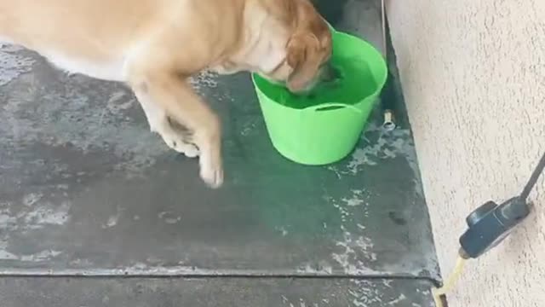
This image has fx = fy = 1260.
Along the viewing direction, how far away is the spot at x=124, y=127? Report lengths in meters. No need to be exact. Maybe 3.70 meters.
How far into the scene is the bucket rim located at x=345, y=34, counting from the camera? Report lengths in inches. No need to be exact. I'd say 143 inches.
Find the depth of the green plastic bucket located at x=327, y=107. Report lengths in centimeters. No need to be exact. 344 centimeters from the camera.
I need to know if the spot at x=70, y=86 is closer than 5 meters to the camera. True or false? True.
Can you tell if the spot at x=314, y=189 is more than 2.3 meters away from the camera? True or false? True.
